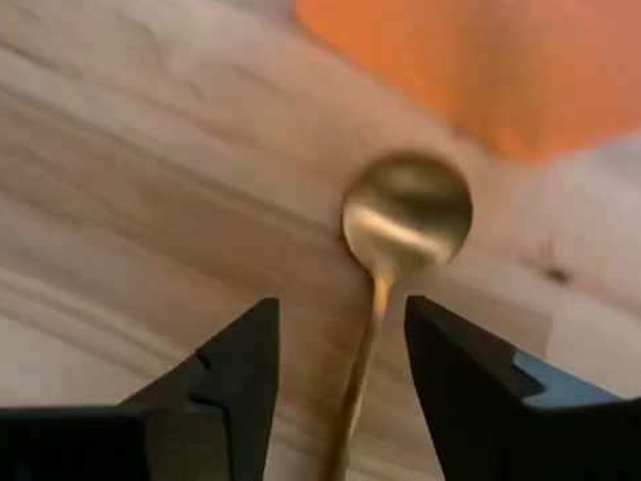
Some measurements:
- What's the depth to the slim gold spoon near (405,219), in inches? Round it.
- about 6 inches
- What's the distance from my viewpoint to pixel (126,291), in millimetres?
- about 128 millimetres
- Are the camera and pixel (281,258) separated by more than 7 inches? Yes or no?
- no
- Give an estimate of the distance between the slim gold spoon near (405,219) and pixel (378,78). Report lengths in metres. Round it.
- about 0.06 metres
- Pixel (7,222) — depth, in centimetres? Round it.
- about 13 centimetres
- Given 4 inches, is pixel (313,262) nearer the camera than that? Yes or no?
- no
